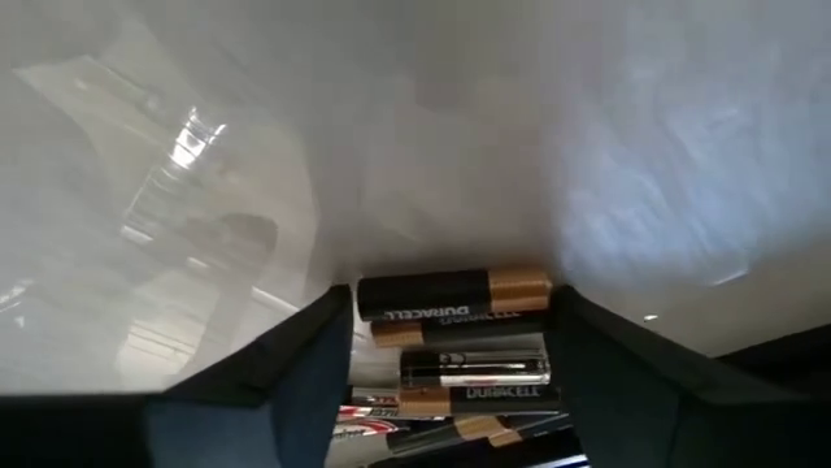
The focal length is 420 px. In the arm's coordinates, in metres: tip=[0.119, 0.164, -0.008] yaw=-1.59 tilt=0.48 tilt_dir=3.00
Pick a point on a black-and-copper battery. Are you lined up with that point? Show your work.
Black-and-copper battery: pixel (453, 295)
Going straight down, the gripper lands at: (453, 304)
Offset right in the image ≈ -0.001 m
Offset up in the image ≈ 0.016 m
Image right, in the arm's axes = (cos(yaw), sin(yaw)) = (cos(-1.59), sin(-1.59)) = (-0.019, -1.000)
Image up, in the arm's axes = (-sin(yaw), cos(yaw)) = (1.000, -0.019)
Move = offset right * image right + offset up * image up = -0.001 * (-0.019, -1.000) + 0.016 * (1.000, -0.019) = (0.016, 0.001) m
New position = tip + move = (0.119, 0.164) + (0.016, 0.001) = (0.135, 0.165) m
Length of the move = sqrt(0.016^2 + 0.001^2) = 0.016 m
Lined up (within 0.02 m)? 0.016 < 0.02, so yes
